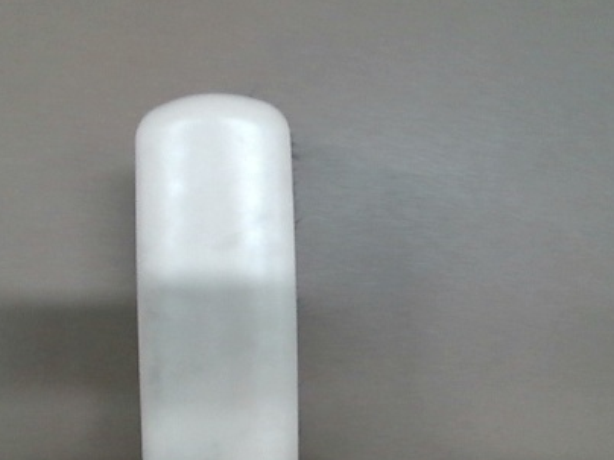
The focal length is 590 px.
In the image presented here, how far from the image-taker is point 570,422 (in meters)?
0.200

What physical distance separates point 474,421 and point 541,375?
27 millimetres

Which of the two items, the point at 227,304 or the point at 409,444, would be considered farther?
the point at 409,444

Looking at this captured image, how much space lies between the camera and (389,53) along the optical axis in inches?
8.03

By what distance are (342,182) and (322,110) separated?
0.025m

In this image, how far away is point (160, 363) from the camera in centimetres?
12.8

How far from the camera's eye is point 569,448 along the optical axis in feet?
0.655

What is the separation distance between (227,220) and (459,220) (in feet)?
0.330

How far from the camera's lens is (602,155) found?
0.208 m

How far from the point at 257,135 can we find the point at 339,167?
0.071m

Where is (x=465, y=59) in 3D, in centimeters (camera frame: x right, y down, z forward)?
(5.2, -5.6, 20.6)

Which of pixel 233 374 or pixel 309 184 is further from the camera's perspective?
pixel 309 184

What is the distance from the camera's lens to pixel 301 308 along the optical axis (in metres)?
0.195

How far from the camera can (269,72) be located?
200mm

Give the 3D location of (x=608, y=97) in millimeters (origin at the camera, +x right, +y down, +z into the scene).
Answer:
(101, -44, 209)

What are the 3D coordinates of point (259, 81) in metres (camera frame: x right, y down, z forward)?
(-0.016, -0.049, 0.200)

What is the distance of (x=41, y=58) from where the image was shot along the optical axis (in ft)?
0.639

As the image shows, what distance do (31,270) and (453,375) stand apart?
0.146m

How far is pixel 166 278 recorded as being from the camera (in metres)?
0.128

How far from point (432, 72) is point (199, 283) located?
0.393ft
